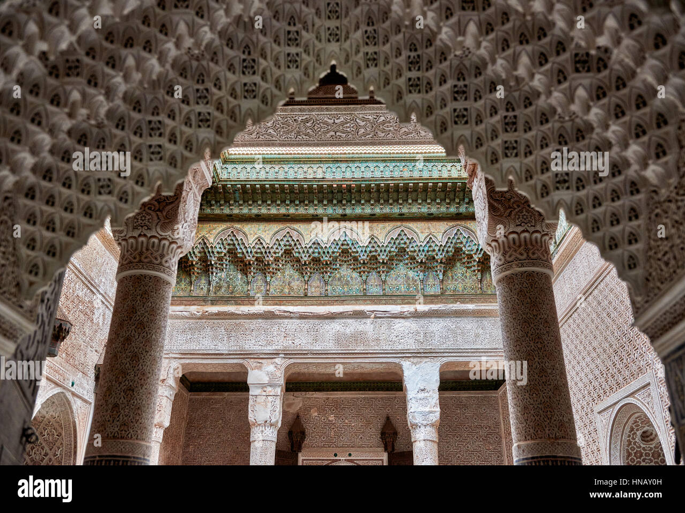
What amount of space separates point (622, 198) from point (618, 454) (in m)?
4.37

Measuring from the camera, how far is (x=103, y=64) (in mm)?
2782

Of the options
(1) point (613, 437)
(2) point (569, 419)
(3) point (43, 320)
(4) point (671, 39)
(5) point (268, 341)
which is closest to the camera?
(4) point (671, 39)

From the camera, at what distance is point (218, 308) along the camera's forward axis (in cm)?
812

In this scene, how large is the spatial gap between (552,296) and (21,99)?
3.56 m

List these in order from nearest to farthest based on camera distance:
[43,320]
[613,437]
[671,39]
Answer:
[671,39] → [43,320] → [613,437]

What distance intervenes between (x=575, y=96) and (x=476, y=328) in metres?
5.56

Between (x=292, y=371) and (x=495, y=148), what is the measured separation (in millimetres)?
6006

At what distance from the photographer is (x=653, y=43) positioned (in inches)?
93.7

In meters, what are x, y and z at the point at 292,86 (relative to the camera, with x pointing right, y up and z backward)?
(-0.28, 0.96, -3.31)

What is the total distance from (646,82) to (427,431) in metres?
5.78

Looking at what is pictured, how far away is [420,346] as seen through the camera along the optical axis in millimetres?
7942

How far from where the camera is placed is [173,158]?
3.13m

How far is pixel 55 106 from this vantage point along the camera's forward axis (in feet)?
8.80

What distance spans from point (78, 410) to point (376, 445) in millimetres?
4662

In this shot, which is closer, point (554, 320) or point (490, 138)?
point (490, 138)

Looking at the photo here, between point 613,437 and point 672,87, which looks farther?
point 613,437

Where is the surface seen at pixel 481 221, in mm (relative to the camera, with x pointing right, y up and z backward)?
(1134, 290, -4779)

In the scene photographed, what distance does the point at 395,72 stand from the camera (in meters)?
3.24

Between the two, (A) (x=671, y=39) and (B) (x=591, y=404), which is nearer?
(A) (x=671, y=39)

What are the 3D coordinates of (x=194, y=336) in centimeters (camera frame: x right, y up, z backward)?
(-205, -111, -807)

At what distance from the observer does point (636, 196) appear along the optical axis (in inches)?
107
